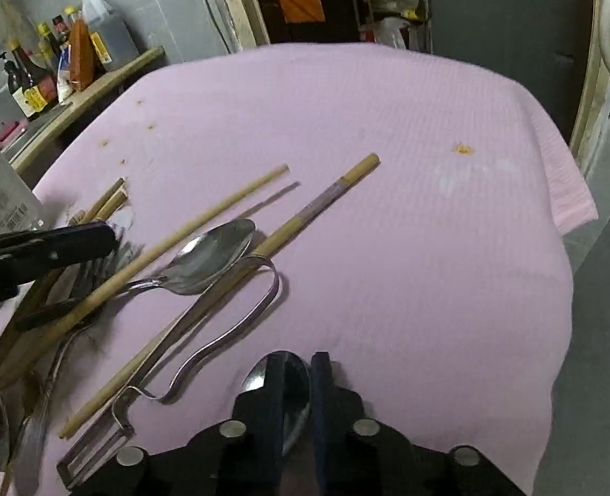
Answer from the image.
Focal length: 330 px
Operator: Camera-to-peeler near (95, 455) range? Report lengths in mm.
Robot: approx. 110 mm
Operator: the depth at the knife near (30, 445)? Report lengths in mm.
Robot: approx. 115 mm
Operator: Distance from the spot at (427, 186) to the peeler near (95, 455)? Report lengths in mm.
Robot: approx. 220 mm
Operator: camera to the spot at (257, 225) distance pls
Report lengths in mm.
Robot: approx. 175 mm
Operator: The steel spoon near (298, 402) to the spot at (334, 259), how far? Report lengths in mm.
Robot: approx. 67 mm
